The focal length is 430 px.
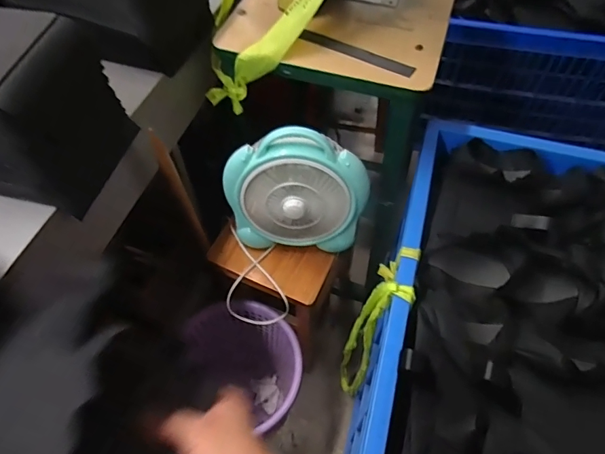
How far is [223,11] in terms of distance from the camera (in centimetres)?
70.4

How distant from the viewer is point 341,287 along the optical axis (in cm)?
121.9

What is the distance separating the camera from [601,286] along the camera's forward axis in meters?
0.61

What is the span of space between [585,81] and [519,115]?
0.21m

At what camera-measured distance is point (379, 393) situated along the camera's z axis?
52.2 cm

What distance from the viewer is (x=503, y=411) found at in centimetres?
53.7

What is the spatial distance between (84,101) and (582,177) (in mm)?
745

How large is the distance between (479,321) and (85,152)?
0.58m

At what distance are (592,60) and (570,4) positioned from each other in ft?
0.52

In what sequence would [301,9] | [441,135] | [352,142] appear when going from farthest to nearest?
[352,142] > [441,135] > [301,9]

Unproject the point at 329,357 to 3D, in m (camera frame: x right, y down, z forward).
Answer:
(0.070, 0.337, 1.105)

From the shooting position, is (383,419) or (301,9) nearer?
(383,419)

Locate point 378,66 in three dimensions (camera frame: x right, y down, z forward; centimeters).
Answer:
(11.2, -23.5, 62.8)

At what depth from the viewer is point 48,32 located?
46.5 centimetres

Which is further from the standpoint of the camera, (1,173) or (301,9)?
(301,9)

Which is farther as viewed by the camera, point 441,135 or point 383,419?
point 441,135

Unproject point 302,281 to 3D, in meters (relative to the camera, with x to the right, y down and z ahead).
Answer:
(0.000, 0.100, 0.786)

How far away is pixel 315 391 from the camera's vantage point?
107.2cm

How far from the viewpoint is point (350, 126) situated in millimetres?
1475

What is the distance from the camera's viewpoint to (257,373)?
108.6 cm

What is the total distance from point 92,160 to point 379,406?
0.46 m

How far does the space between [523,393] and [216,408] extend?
1.426 feet

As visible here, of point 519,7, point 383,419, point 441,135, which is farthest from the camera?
point 519,7
